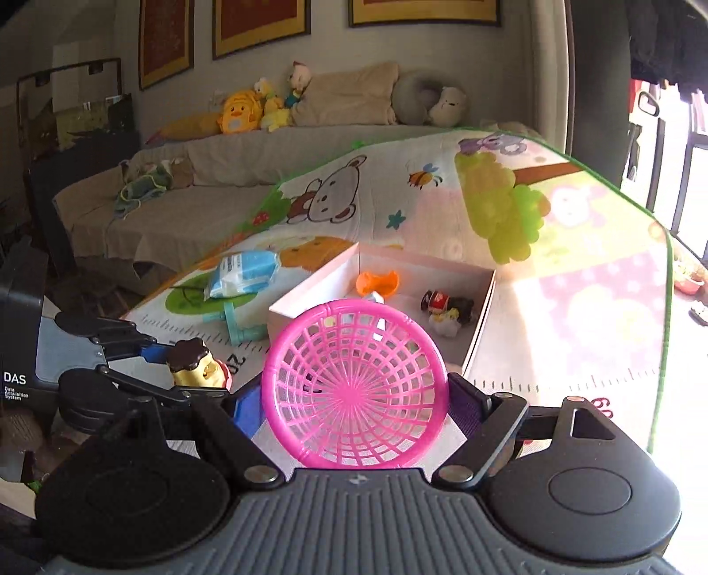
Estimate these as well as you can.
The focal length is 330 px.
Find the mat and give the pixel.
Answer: (575, 310)
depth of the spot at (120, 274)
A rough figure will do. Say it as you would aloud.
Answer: Forty-nine inches
